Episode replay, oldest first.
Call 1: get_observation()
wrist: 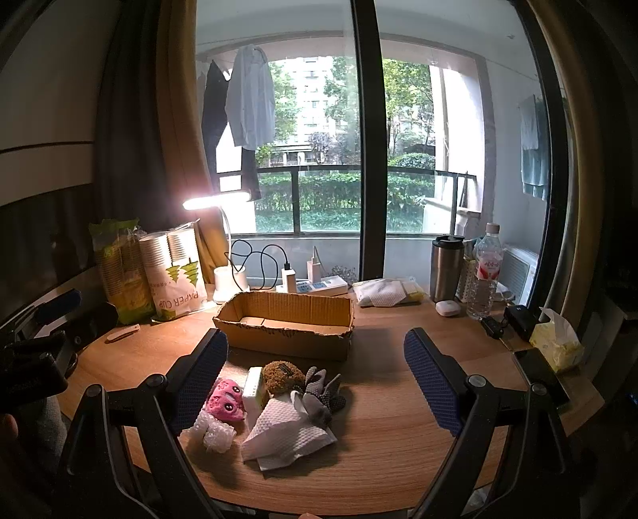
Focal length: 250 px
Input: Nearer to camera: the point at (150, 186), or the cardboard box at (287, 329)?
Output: The cardboard box at (287, 329).
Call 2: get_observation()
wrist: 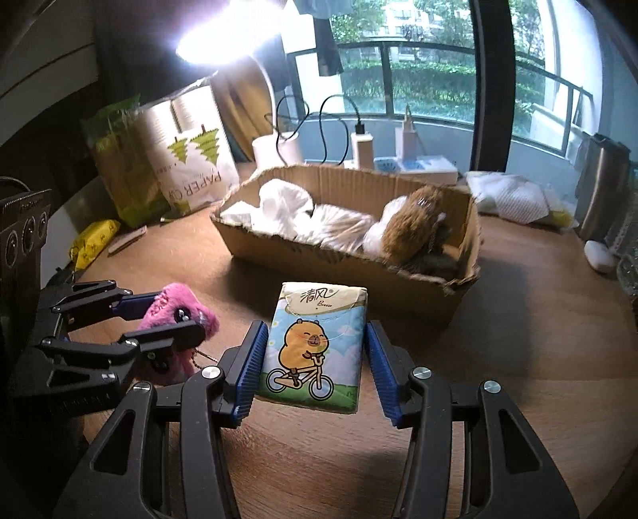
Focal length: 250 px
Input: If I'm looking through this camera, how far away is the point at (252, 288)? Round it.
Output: 26 cm.
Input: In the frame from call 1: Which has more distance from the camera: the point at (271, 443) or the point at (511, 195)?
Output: The point at (511, 195).
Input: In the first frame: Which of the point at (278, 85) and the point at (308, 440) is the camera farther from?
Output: The point at (278, 85).
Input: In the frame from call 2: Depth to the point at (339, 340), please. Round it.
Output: 11 cm.
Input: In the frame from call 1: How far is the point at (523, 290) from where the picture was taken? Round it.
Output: 154 cm.
